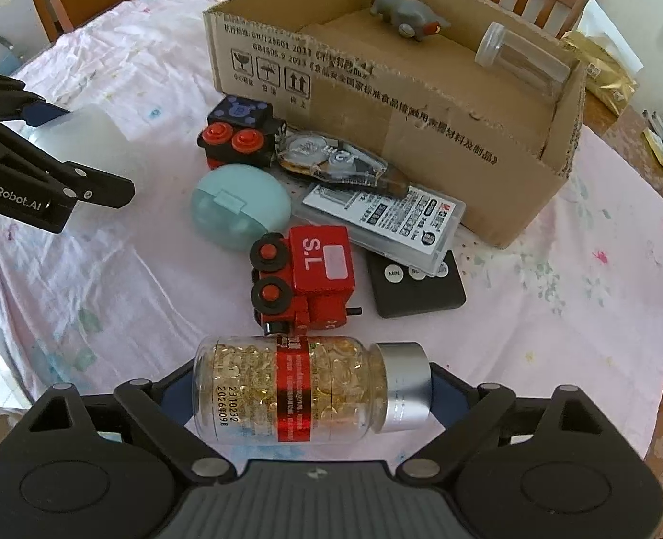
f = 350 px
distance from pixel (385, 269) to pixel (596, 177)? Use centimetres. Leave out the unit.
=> 26.4
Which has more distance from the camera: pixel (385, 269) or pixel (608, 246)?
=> pixel (608, 246)
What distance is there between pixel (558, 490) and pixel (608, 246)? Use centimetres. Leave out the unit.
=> 28.2
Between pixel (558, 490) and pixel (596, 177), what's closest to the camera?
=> pixel (558, 490)
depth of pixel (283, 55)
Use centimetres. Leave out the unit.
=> 18.9
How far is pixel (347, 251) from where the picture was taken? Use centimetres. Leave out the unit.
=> 17.4
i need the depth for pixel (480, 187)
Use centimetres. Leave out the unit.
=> 18.2
